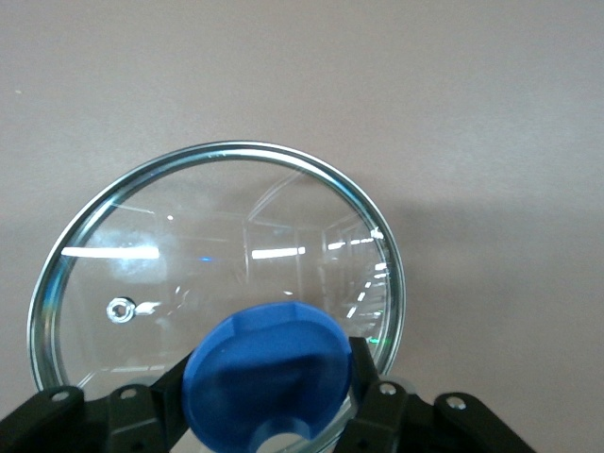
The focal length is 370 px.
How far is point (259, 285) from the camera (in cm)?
27.0
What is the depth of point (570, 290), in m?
0.283
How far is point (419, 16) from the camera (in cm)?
25.8
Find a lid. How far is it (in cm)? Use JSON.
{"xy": [217, 230], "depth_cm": 26.5}
